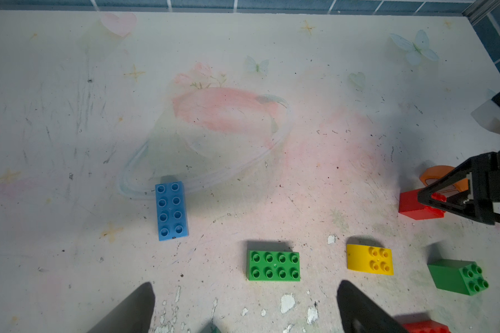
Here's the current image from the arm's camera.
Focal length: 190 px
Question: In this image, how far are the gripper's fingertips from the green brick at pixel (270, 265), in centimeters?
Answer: 14.1

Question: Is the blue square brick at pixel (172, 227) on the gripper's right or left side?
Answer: left

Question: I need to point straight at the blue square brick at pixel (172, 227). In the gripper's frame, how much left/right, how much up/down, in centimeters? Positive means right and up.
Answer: -8.5, -5.8

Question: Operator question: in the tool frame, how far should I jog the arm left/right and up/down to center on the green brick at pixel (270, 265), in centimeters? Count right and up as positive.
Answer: 3.0, -10.1

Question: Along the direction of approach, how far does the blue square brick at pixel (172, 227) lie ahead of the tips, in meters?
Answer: 0.109

